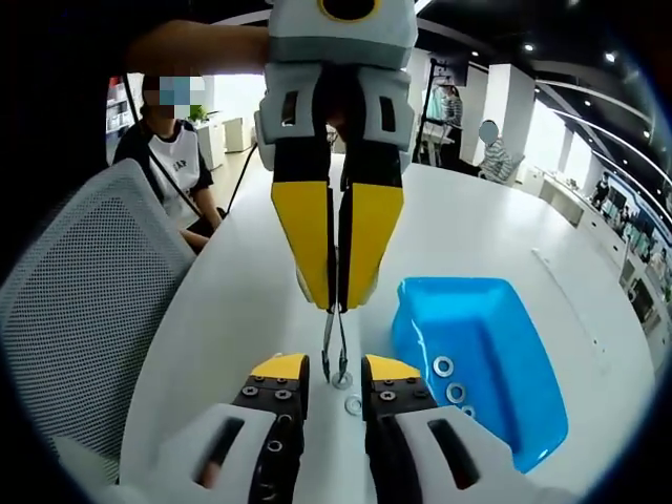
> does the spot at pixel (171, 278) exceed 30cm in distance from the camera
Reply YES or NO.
NO
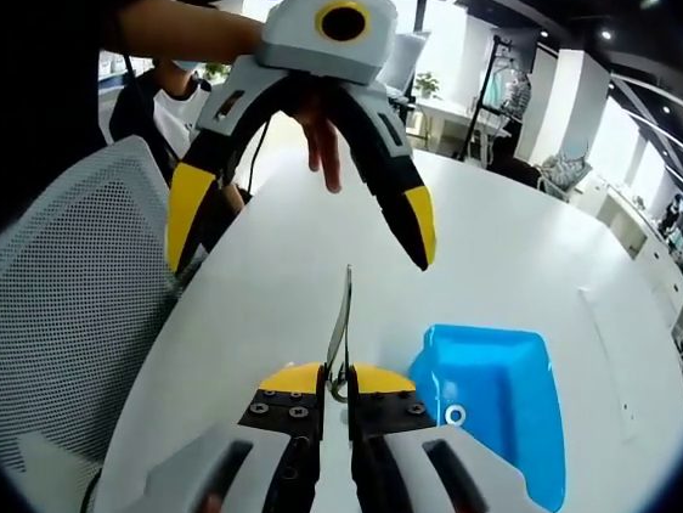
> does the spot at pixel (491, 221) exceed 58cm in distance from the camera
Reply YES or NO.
NO
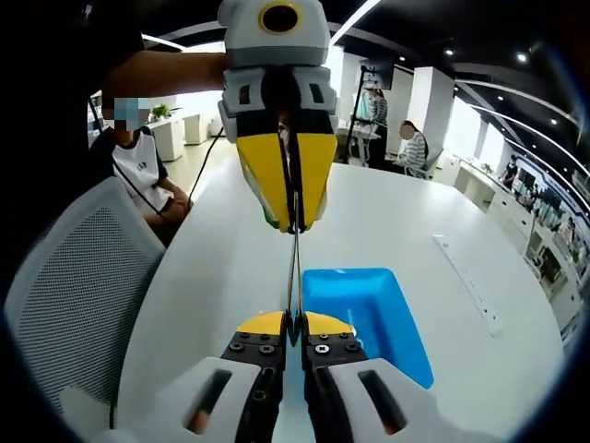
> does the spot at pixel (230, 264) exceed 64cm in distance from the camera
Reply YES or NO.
NO
